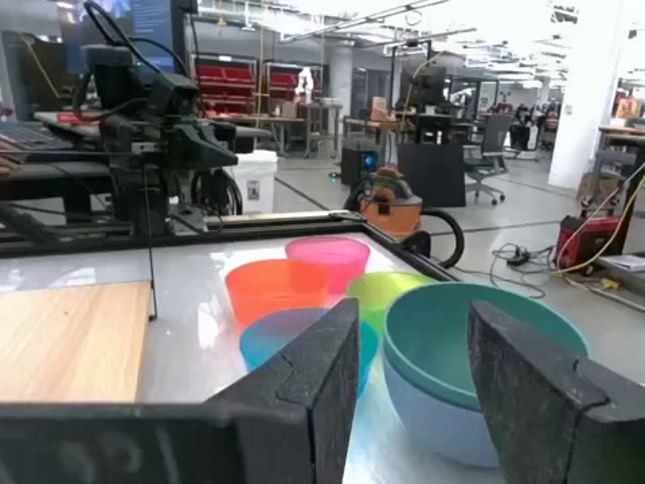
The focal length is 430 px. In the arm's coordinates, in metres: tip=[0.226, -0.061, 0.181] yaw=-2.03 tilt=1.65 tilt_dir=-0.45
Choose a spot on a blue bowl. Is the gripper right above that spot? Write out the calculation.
Blue bowl: pixel (280, 327)
Where the gripper would land: below the image
Offset right in the image ~ -0.101 m
Offset up in the image ~ 0.319 m
Image right, in the arm's axes = (cos(yaw), sin(yaw)) = (cos(-2.03), sin(-2.03)) = (-0.443, -0.896)
Image up, in the arm's axes = (-sin(yaw), cos(yaw)) = (0.896, -0.443)
Move = offset right * image right + offset up * image up = -0.101 * (-0.443, -0.896) + 0.319 * (0.896, -0.443) = (0.331, -0.051) m
New position = tip + move = (0.226, -0.061) + (0.331, -0.051) = (0.557, -0.112) m
Length of the move = sqrt(0.331**2 + (-0.051)**2) = 0.335 m
Lined up (within 0.02 m)? 0.335 >= 0.02, so no
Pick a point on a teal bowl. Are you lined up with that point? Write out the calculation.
Teal bowl: pixel (426, 316)
Where the gripper would land: below the image
Offset right in the image ~ 0.043 m
Offset up in the image ~ 0.256 m
Image right, in the arm's axes = (cos(yaw), sin(yaw)) = (cos(-2.03), sin(-2.03)) = (-0.443, -0.896)
Image up, in the arm's axes = (-sin(yaw), cos(yaw)) = (0.896, -0.443)
Move = offset right * image right + offset up * image up = 0.043 * (-0.443, -0.896) + 0.256 * (0.896, -0.443) = (0.210, -0.152) m
New position = tip + move = (0.226, -0.061) + (0.210, -0.152) = (0.436, -0.213) m
Length of the move = sqrt(0.210**2 + (-0.152)**2) = 0.259 m
Lined up (within 0.02 m)? 0.259 >= 0.02, so no
